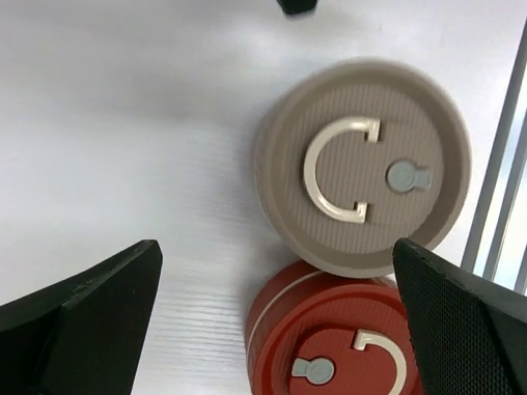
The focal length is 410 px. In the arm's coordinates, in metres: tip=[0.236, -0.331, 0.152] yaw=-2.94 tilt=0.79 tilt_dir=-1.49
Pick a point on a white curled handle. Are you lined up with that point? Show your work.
White curled handle: at (365, 124)
Going straight down, the gripper lands at: (253, 209)
Gap right in the picture ~ 0.055 m
Gap up in the picture ~ 0.051 m
Picture right, in the arm's axes = (cos(yaw), sin(yaw)) = (cos(-2.94), sin(-2.94)) = (-0.980, -0.200)
Picture up, in the arm's axes = (-sin(yaw), cos(yaw)) = (0.200, -0.980)
Move = gap right * picture right + gap up * picture up = 0.055 * (-0.980, -0.200) + 0.051 * (0.200, -0.980) = (-0.044, -0.061) m
Target = tip + move = (0.236, -0.331) + (-0.044, -0.061) = (0.192, -0.392) m
Length of the move = sqrt((-0.044)**2 + (-0.061)**2) = 0.075 m
Lined up (within 0.02 m)? 0.075 >= 0.02, so no
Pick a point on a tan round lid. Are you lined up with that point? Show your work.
Tan round lid: at (363, 160)
Going straight down, the gripper lands at: (253, 209)
Gap right in the picture ~ 0.055 m
Gap up in the picture ~ 0.033 m
Picture right, in the arm's axes = (cos(yaw), sin(yaw)) = (cos(-2.94), sin(-2.94)) = (-0.980, -0.200)
Picture up, in the arm's axes = (-sin(yaw), cos(yaw)) = (0.200, -0.980)
Move = gap right * picture right + gap up * picture up = 0.055 * (-0.980, -0.200) + 0.033 * (0.200, -0.980) = (-0.047, -0.043) m
Target = tip + move = (0.236, -0.331) + (-0.047, -0.043) = (0.189, -0.374) m
Length of the move = sqrt((-0.047)**2 + (-0.043)**2) = 0.064 m
Lined up (within 0.02 m)? 0.064 >= 0.02, so no
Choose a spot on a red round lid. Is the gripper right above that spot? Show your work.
Red round lid: at (333, 370)
Going straight down, the gripper lands at: (253, 209)
Gap right in the picture ~ 0.042 m
Gap up in the picture ~ -0.087 m
Picture right, in the arm's axes = (cos(yaw), sin(yaw)) = (cos(-2.94), sin(-2.94)) = (-0.980, -0.200)
Picture up, in the arm's axes = (-sin(yaw), cos(yaw)) = (0.200, -0.980)
Move = gap right * picture right + gap up * picture up = 0.042 * (-0.980, -0.200) + (-0.087) * (0.200, -0.980) = (-0.059, 0.077) m
Target = tip + move = (0.236, -0.331) + (-0.059, 0.077) = (0.177, -0.254) m
Length of the move = sqrt((-0.059)**2 + 0.077**2) = 0.097 m
Lined up (within 0.02 m)? 0.097 >= 0.02, so no
